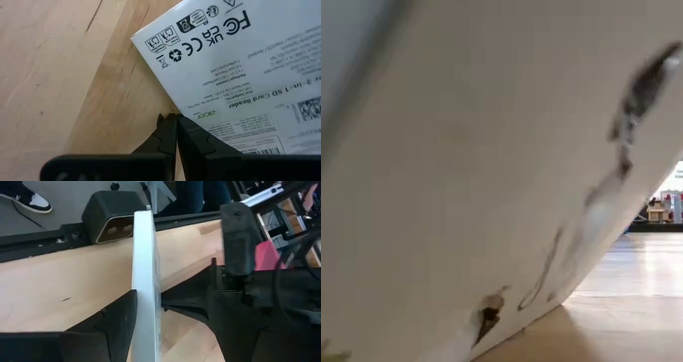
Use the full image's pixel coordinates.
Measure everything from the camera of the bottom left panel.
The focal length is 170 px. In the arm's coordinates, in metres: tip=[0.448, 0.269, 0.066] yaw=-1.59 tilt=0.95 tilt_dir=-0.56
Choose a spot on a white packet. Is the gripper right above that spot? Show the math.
White packet: pixel (146, 271)
Spot straight below the gripper: (126, 313)
Gap right in the image ≈ -0.018 m, after correcting for the viewing angle (in raw pixels, the point is right of the landing spot)
Gap up in the image ≈ 0.018 m
Image right, in the arm's axes = (cos(yaw), sin(yaw)) = (cos(-1.59), sin(-1.59)) = (-0.019, -1.000)
Image up, in the arm's axes = (-sin(yaw), cos(yaw)) = (1.000, -0.019)
Move = gap right * image right + gap up * image up = -0.018 * (-0.019, -1.000) + 0.018 * (1.000, -0.019) = (0.018, 0.018) m
Target = tip + move = (0.448, 0.269) + (0.018, 0.018) = (0.466, 0.287) m
Length of the move = sqrt(0.018^2 + 0.018^2) = 0.025 m
Lined up (within 0.02 m)? 0.025 >= 0.02, so no
